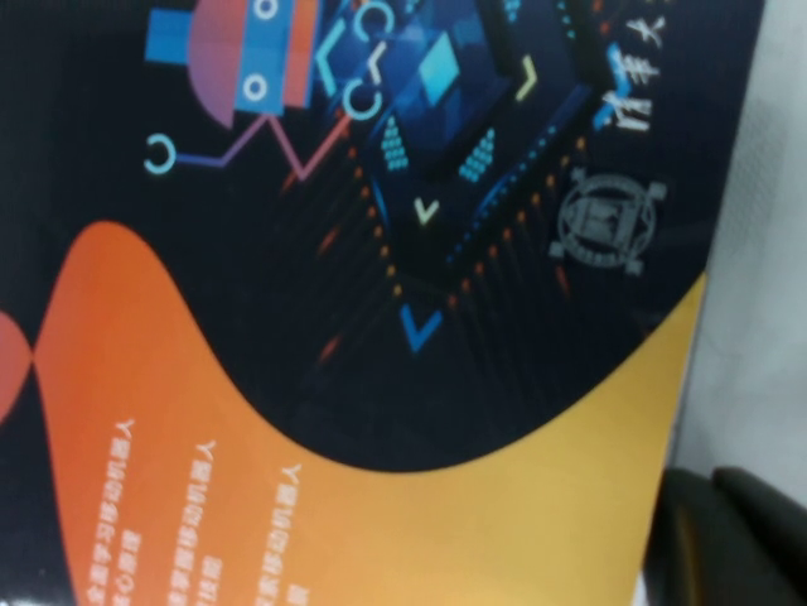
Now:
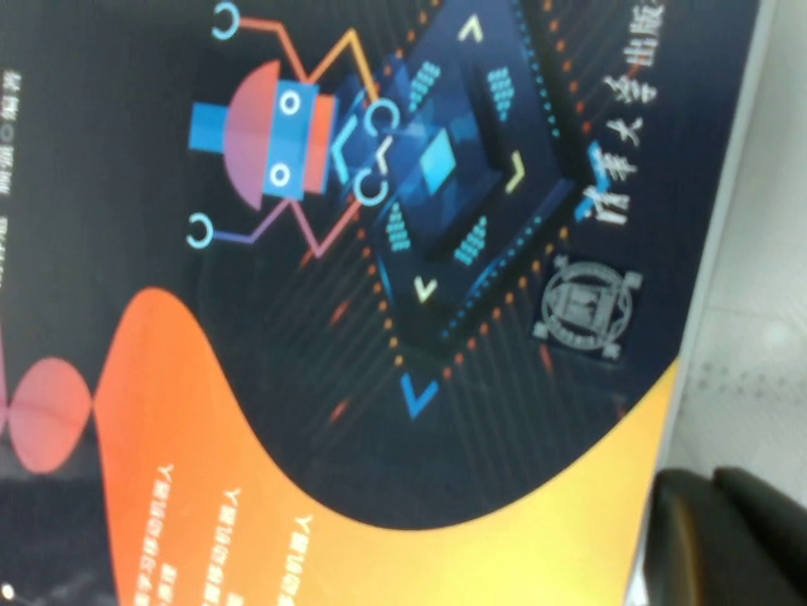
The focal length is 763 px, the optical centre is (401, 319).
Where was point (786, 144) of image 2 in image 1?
out of view
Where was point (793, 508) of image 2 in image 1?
on the gripper
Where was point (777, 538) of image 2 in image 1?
on the gripper
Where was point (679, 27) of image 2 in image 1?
out of view
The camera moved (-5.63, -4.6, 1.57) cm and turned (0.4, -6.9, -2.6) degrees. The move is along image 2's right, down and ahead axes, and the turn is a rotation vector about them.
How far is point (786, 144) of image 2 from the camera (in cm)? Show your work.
Match in image 1: out of view, so can't triangulate
Estimated depth ≈ 12.7 cm
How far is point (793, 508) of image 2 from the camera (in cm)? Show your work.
Match in image 1: it moves with the camera, so can't triangulate
Estimated depth ≈ 10.1 cm
